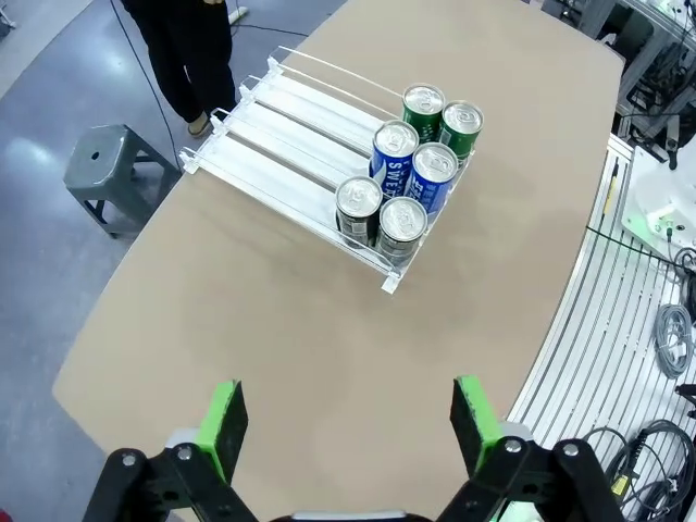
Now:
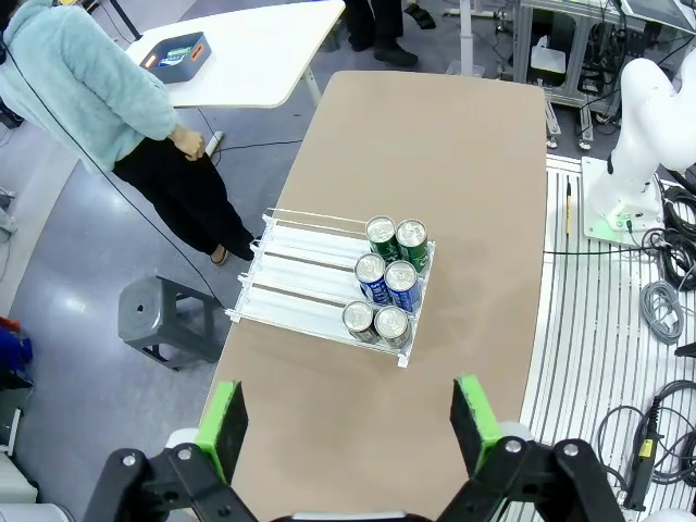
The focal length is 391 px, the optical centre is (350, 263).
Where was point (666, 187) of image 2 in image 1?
out of view
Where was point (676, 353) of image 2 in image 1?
[677, 390]
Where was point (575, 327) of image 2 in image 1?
[586, 319]
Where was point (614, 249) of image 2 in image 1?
[645, 252]
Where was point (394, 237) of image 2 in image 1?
[439, 114]
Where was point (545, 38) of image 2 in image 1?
[613, 36]
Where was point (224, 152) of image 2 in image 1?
[242, 28]
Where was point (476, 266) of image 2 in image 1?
[512, 201]
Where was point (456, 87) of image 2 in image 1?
[533, 17]
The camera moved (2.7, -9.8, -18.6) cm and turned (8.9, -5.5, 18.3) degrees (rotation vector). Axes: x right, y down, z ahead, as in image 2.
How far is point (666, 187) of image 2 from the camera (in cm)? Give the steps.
Match in image 1: out of view, so can't triangulate
Estimated depth ≈ 81.7 cm
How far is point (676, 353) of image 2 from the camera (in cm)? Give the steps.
Match in image 1: (677, 390)
Lens distortion: too large to triangulate
Estimated depth ≈ 62.3 cm
